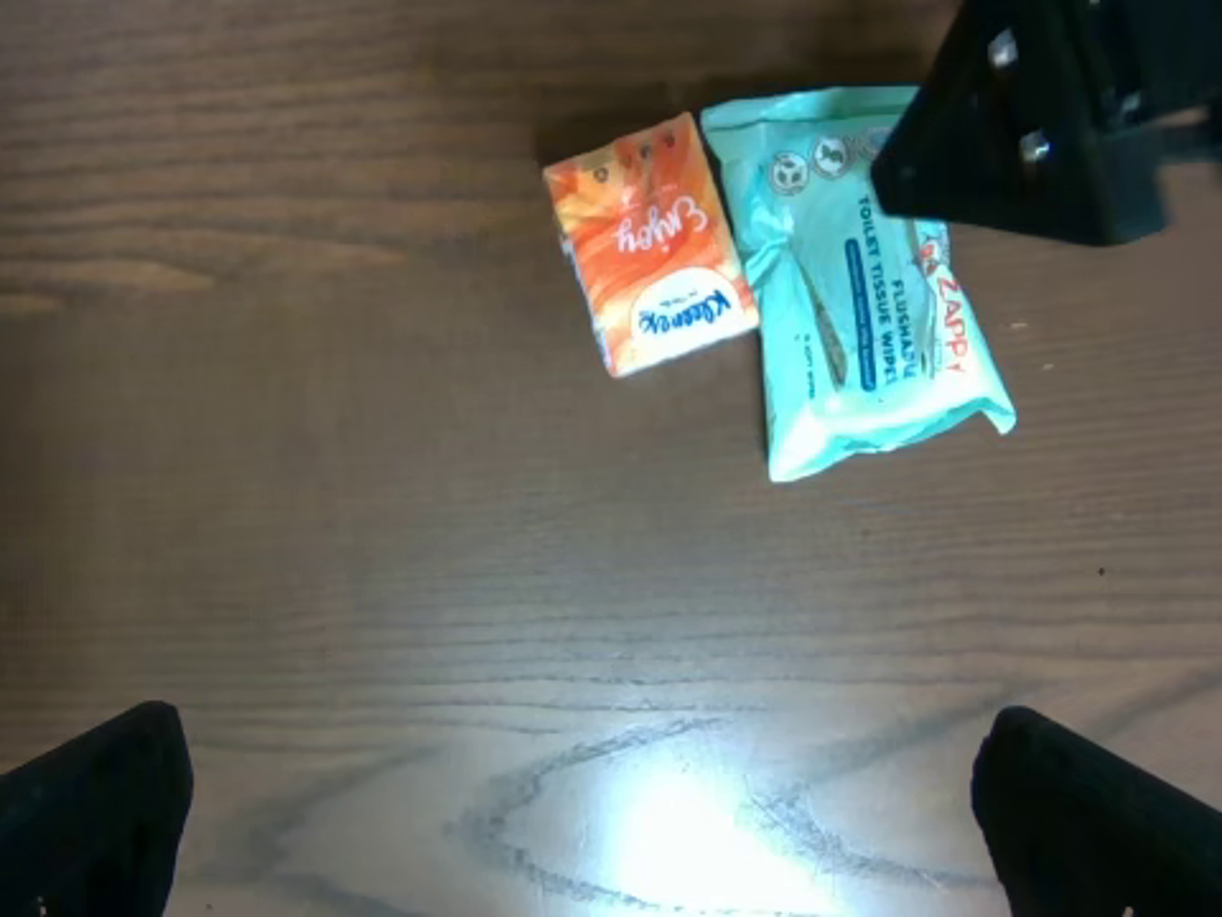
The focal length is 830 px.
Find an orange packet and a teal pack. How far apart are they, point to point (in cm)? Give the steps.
Orange packet: pixel (635, 192), depth ≈ 27.1 cm
Teal pack: pixel (879, 365), depth ≈ 25.8 cm
Gap in the image plane ≈ 9.5 cm
Depth gap = 27.1 - 25.8 = 1.3 cm
Distance = sqrt(gap in the image plane^2 + depth gap^2) = sqrt(9.5^2 + 1.3^2) = 9.6 cm
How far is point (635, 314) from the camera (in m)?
0.272
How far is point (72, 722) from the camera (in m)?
0.319
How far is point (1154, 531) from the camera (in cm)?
29.3
